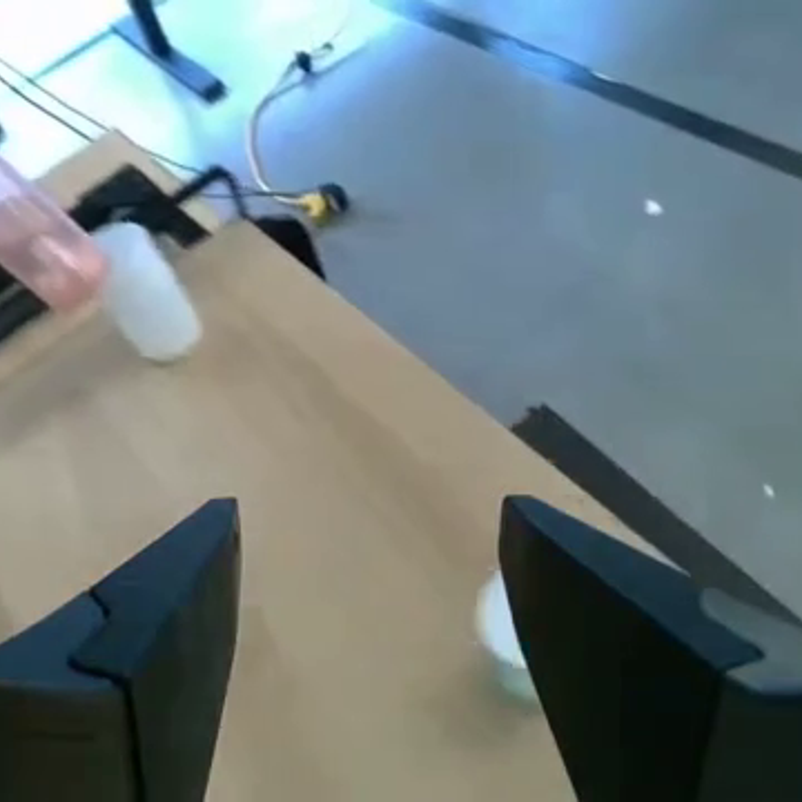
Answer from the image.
Which way should the white bottle seen at [148, 304] slide to get closer to the centre of the photo, left or right?

right

If the white bottle seen at [148, 304] were turned to face away from the pink bottle seen at [3, 212], which way would it face in the image, left or right?

right

Would the pink bottle seen at [3, 212] get closer to the centre if the camera's view shifted left?

yes

